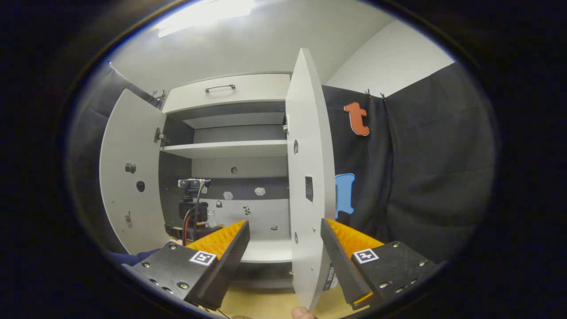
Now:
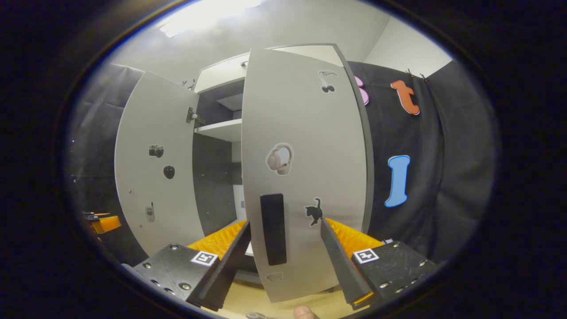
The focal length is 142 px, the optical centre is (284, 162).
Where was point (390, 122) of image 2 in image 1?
[337, 144]
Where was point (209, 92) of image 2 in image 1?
[176, 113]
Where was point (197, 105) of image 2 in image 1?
[164, 125]
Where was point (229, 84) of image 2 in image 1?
[195, 109]
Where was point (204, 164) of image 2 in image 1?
[168, 179]
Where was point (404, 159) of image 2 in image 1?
[349, 176]
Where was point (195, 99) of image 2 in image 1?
[162, 119]
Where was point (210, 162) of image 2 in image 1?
[172, 177]
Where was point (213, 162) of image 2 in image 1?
[175, 178]
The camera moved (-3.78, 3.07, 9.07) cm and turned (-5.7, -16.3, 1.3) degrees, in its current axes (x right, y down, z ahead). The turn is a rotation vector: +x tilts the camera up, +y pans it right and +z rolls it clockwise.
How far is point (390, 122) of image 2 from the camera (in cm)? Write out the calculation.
Same point in image 1: (337, 144)
Lens distortion: too large to triangulate
Depth by eye ~ 55.5 cm
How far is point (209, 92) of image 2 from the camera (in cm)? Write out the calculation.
Same point in image 1: (176, 113)
Lens distortion: too large to triangulate
Depth by eye ~ 41.0 cm
